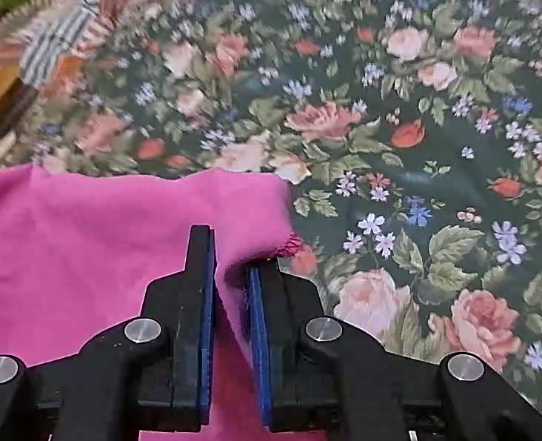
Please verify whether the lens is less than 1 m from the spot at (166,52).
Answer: Yes.
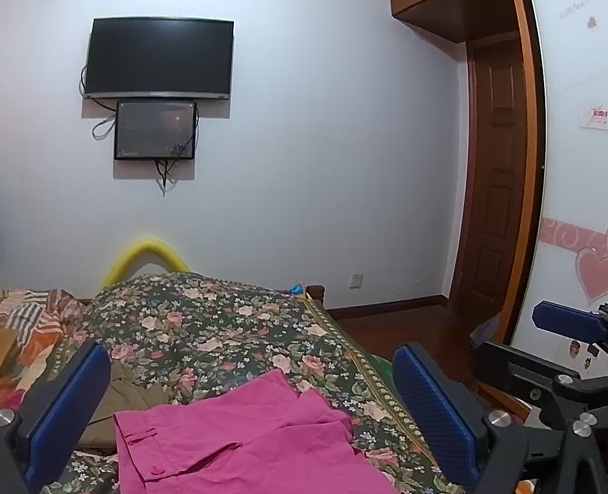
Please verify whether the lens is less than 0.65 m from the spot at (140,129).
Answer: No.
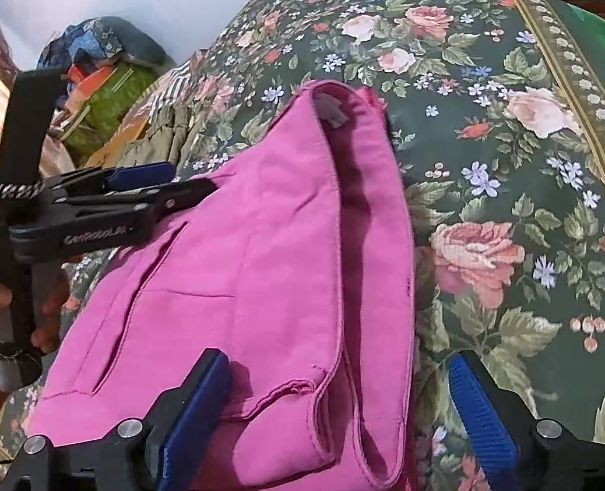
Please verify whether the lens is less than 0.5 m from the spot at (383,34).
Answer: Yes.
